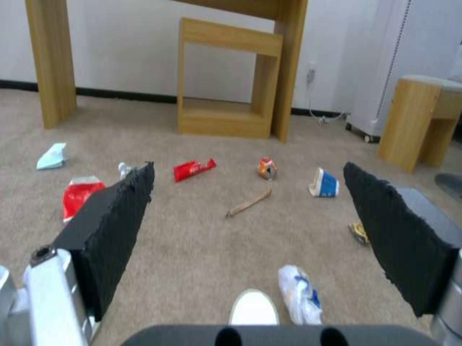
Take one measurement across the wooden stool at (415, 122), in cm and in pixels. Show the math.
True size ≈ 41.6 cm
Opposite edges: (388, 114), (453, 133)
Size in the image = √((453 - 388)² + (133 - 114)²) = 68 px
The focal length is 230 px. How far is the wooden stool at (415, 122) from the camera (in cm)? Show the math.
Distance = focal length × true size / size in the image = 230 × 41.6 / 68 = 140.7 cm
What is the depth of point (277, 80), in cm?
154.1
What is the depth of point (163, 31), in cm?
173.9
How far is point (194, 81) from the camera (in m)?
1.881
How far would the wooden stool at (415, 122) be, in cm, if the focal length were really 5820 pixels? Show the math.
Distance = focal length × true size / size in the image = 5820 × 41.6 / 68 = 3560.5 cm
